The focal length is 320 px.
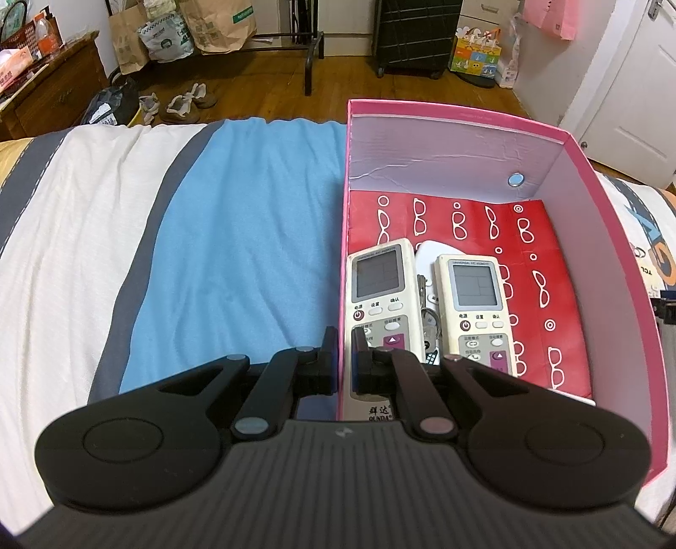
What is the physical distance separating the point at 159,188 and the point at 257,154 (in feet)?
0.394

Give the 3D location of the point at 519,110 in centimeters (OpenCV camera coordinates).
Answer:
(86.5, -74.3, 123.4)

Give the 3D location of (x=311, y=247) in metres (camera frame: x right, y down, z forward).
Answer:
(-0.026, -0.013, 0.277)

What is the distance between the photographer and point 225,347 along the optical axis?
22.8 centimetres

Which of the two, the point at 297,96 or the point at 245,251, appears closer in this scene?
the point at 245,251

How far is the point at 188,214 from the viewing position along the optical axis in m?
0.291

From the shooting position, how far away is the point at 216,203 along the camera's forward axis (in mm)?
300

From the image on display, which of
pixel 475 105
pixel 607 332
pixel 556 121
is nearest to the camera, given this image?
pixel 607 332

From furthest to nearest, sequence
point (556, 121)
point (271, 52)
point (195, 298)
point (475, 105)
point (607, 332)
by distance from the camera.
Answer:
point (271, 52), point (475, 105), point (556, 121), point (195, 298), point (607, 332)

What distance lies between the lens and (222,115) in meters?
1.062

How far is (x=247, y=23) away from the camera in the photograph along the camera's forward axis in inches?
39.80

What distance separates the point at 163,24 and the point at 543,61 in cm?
166.5

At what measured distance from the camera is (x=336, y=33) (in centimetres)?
122.7

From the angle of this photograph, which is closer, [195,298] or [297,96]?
[195,298]

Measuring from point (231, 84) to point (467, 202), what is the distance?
1312 millimetres

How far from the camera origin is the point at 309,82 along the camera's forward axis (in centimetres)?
108.8

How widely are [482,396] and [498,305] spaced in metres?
0.163

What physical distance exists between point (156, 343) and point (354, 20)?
5.053 ft

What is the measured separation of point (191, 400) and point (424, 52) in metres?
1.508

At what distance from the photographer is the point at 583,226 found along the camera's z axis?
0.210 m

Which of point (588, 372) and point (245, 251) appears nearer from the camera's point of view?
point (588, 372)

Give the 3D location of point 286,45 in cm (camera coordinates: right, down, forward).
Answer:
(-27.5, -109.3, 130.5)

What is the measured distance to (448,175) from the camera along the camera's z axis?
27.2cm
